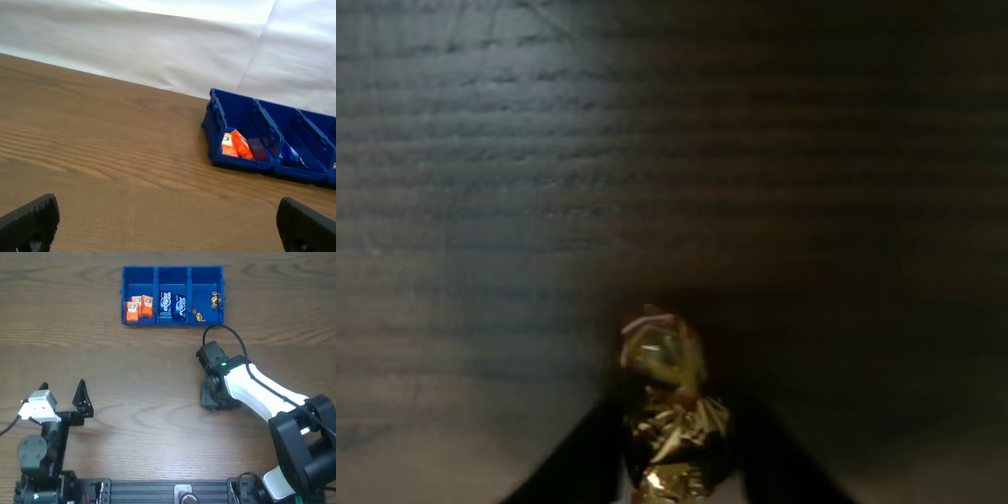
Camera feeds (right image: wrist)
The distance from the camera to the gold-wrapped candy at (667, 405) comes out to 8.1cm.
In camera coordinates, pixel (749, 85) has a depth of 7.0cm.
The distance from the camera to pixel (735, 142) is 7.4cm.
The distance from the camera to pixel (819, 455) comes out to 9.8cm.
In camera coordinates, pixel (373, 69) has a depth of 7.0cm.
The estimated distance from the gold-wrapped candy at (667, 405) to pixel (785, 306) is 2.7cm.
The Euclidean distance from pixel (876, 181) to pixel (819, 455) measures 5.9cm.
